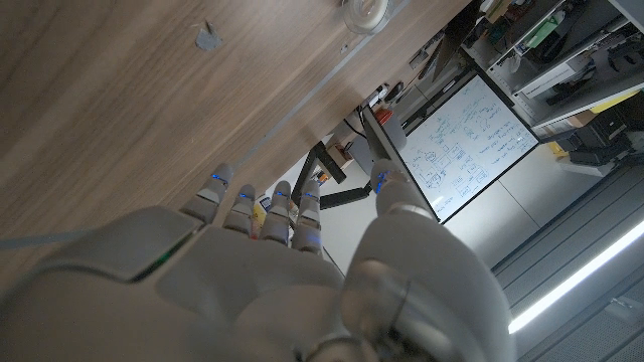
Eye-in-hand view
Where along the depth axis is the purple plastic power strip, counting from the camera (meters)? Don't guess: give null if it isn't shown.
null

Find the real distance, not the image one, between the small grey scrap at (206, 36) and the spot at pixel (68, 111). Answer in meters. Don't guess: give null if it isn't shown.
0.11 metres

